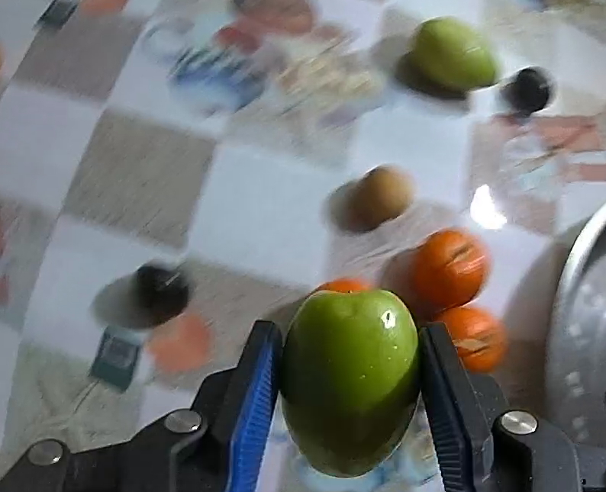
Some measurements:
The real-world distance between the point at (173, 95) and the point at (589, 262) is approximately 26 centimeters.
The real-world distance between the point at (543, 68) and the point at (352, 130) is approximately 16 centimeters.
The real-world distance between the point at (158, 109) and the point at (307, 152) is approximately 8 centimeters.
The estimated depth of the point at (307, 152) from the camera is 24 centimeters.
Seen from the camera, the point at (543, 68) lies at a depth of 28 centimeters.
